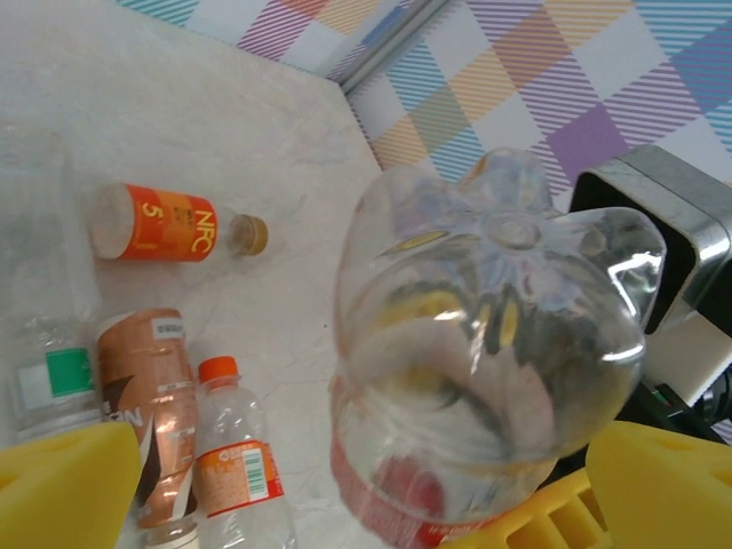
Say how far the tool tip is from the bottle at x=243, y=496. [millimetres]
246 millimetres.
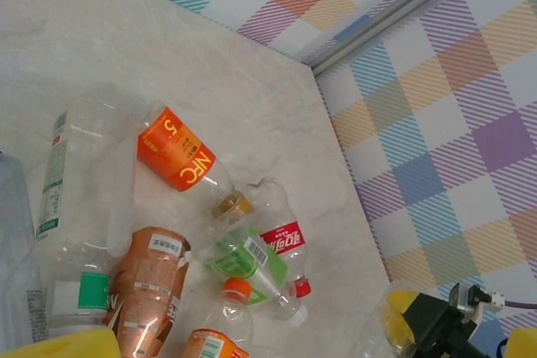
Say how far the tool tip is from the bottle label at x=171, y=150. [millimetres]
341 millimetres.
